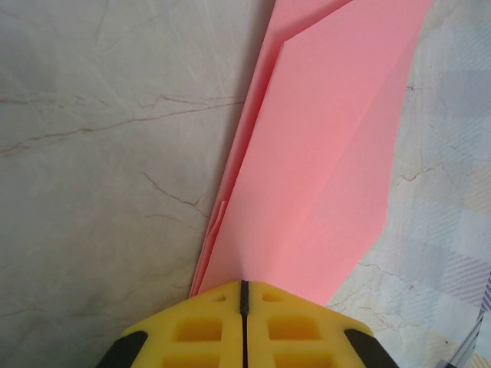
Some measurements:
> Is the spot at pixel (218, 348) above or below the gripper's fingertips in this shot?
Below
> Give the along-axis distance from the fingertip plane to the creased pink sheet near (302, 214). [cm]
2.3 cm
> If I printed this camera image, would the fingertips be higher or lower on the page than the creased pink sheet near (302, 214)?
Lower
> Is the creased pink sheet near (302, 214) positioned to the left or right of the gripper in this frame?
Right
